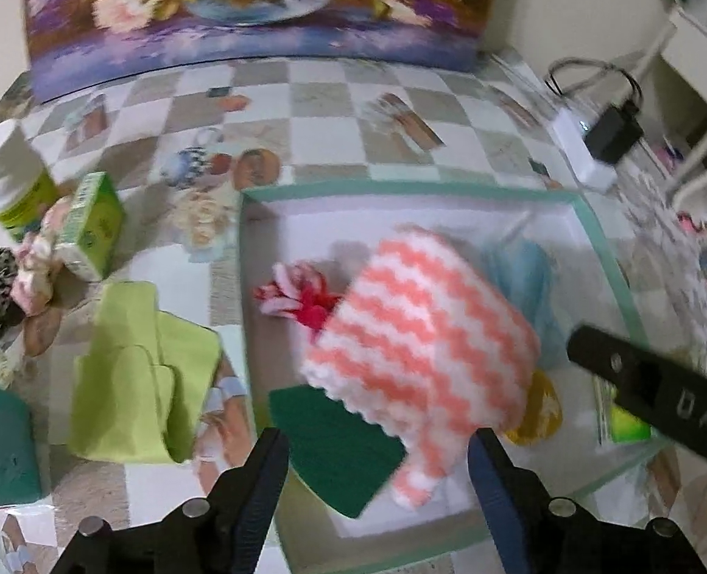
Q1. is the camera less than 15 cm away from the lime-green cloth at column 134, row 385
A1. No.

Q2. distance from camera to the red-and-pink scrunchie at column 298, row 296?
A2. 21.3 cm.

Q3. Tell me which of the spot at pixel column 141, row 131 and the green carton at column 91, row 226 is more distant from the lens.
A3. The spot at pixel column 141, row 131.

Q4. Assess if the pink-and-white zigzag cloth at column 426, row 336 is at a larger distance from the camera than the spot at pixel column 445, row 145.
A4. No.

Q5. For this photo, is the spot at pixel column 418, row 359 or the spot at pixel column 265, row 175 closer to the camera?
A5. The spot at pixel column 418, row 359.

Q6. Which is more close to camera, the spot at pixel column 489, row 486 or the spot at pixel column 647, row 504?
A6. The spot at pixel column 489, row 486.

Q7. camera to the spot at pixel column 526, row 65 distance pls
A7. 46.9 cm.

